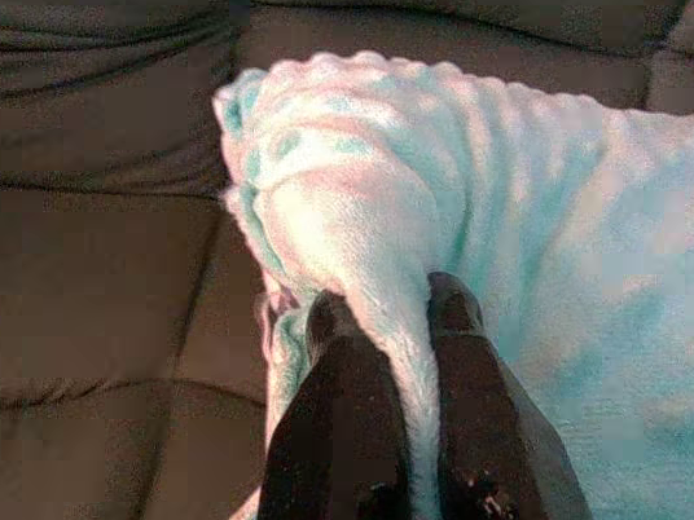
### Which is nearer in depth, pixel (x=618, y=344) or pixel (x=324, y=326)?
The nearer one is pixel (x=324, y=326).

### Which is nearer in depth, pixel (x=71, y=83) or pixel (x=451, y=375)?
The nearer one is pixel (x=451, y=375).

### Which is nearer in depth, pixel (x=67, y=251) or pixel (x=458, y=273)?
The nearer one is pixel (x=458, y=273).

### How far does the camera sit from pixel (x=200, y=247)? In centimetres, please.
It's 60.1 centimetres away.

